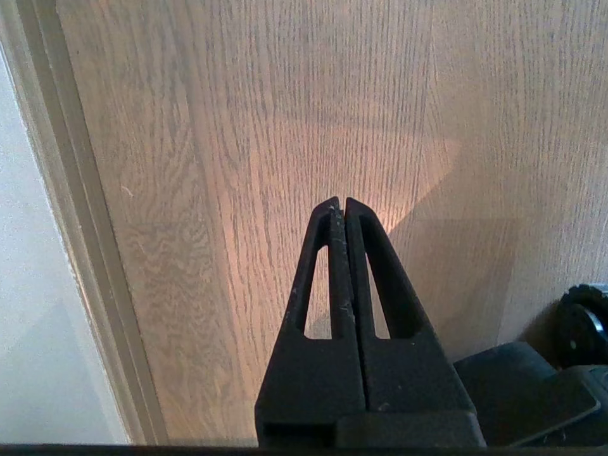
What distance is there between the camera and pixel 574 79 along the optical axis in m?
0.428

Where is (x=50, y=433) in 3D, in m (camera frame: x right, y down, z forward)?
(-0.257, 0.209, 0.414)

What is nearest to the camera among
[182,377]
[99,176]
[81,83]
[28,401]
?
[28,401]

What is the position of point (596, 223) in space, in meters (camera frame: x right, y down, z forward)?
(0.353, -0.006, 0.495)

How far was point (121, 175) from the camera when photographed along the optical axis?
1.561 feet

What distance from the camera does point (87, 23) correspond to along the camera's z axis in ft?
1.348

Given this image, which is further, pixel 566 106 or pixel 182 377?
pixel 182 377

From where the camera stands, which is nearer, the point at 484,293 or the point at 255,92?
the point at 255,92

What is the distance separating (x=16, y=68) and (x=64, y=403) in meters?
0.335

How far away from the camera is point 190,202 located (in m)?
0.491

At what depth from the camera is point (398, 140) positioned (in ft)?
1.512

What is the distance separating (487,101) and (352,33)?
16.0cm

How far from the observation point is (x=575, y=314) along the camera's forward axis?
484mm

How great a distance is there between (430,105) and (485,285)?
24.7cm

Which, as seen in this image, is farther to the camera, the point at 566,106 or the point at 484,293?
the point at 484,293

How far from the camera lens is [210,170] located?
475 mm

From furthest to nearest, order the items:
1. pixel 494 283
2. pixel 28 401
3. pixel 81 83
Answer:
pixel 494 283 → pixel 81 83 → pixel 28 401

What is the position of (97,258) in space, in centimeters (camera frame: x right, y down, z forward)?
(-23.4, 3.5, 46.6)

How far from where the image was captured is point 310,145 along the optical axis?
0.466 m

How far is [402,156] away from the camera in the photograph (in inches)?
18.46

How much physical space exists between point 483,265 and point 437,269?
58mm

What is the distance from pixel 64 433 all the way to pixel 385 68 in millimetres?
513

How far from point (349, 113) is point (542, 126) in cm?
21.2
